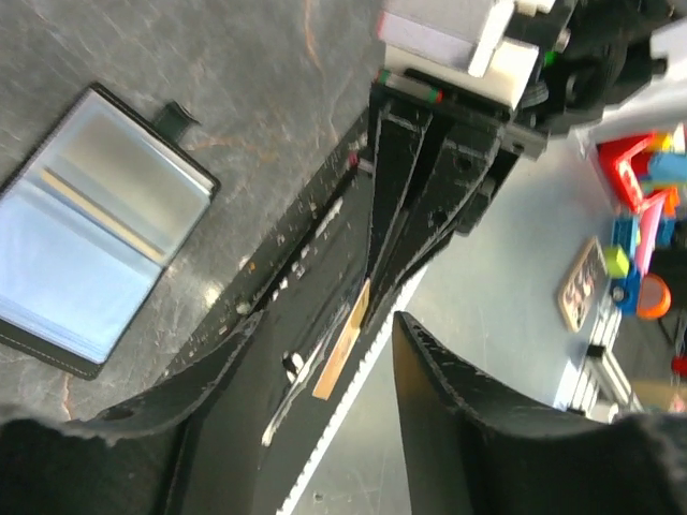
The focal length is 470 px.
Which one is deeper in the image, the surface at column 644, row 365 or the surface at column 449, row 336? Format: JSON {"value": "surface at column 644, row 365"}
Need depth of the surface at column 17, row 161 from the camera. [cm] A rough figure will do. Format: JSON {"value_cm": 26}
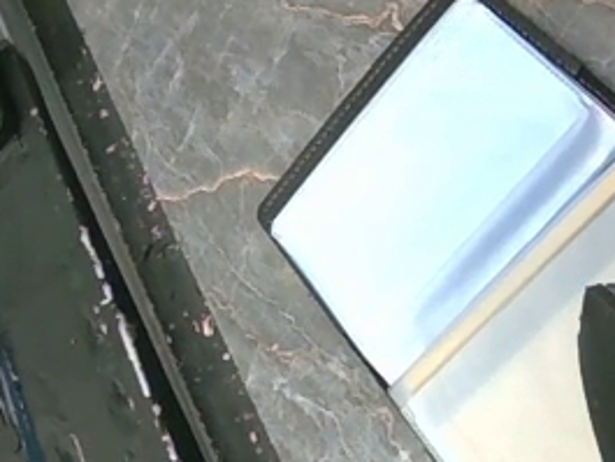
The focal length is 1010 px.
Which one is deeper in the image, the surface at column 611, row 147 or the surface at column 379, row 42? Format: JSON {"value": "surface at column 379, row 42"}
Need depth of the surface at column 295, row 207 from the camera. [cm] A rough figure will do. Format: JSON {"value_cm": 32}
